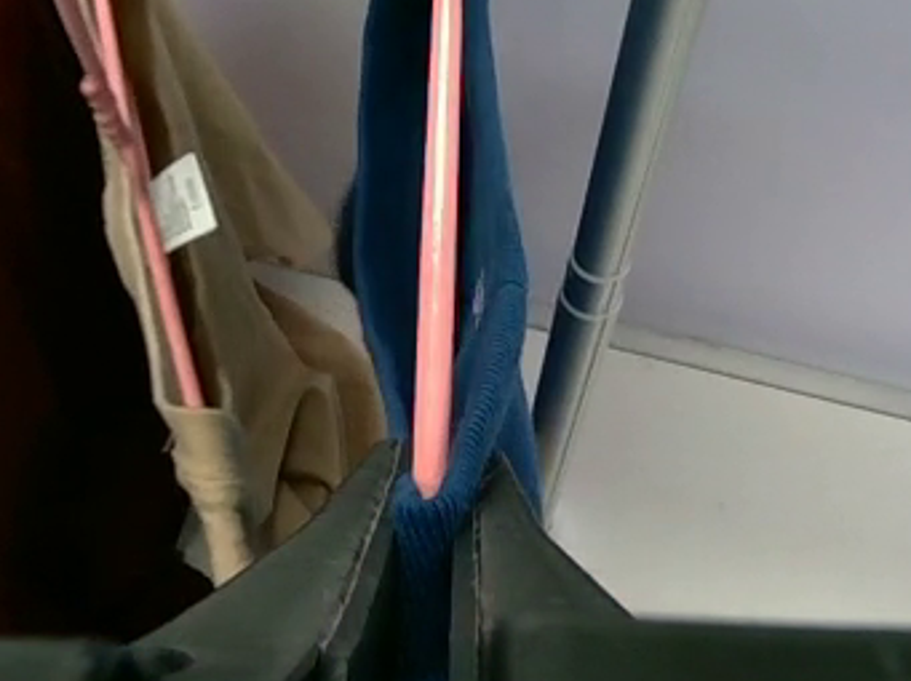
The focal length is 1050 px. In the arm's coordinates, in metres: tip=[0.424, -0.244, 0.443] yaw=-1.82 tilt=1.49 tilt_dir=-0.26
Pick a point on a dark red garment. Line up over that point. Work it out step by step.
Dark red garment: at (38, 364)
Where the gripper would land: (431, 465)
Offset right in the picture ≈ -0.118 m
Offset up in the picture ≈ 0.135 m
Picture right, in the arm's axes = (cos(yaw), sin(yaw)) = (cos(-1.82), sin(-1.82)) = (-0.247, -0.969)
Picture up, in the arm's axes = (-sin(yaw), cos(yaw)) = (0.969, -0.247)
Move = offset right × picture right + offset up × picture up = -0.118 × (-0.247, -0.969) + 0.135 × (0.969, -0.247) = (0.160, 0.081) m
New position = tip + move = (0.424, -0.244) + (0.160, 0.081) = (0.584, -0.163) m
Distance to move = √(0.160² + 0.081²) = 0.179 m
Lined up already (within 0.02 m)? 0.179 ≥ 0.02, so no
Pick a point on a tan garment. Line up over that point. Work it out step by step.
Tan garment: at (295, 412)
Where the gripper would land: (431, 465)
Offset right in the picture ≈ -0.032 m
Offset up in the picture ≈ 0.221 m
Picture right, in the arm's axes = (cos(yaw), sin(yaw)) = (cos(-1.82), sin(-1.82)) = (-0.247, -0.969)
Picture up, in the arm's axes = (-sin(yaw), cos(yaw)) = (0.969, -0.247)
Move = offset right × picture right + offset up × picture up = -0.032 × (-0.247, -0.969) + 0.221 × (0.969, -0.247) = (0.222, -0.024) m
New position = tip + move = (0.424, -0.244) + (0.222, -0.024) = (0.646, -0.268) m
Distance to move = √(0.222² + (-0.024)²) = 0.223 m
Lined up already (within 0.02 m)? 0.223 ≥ 0.02, so no
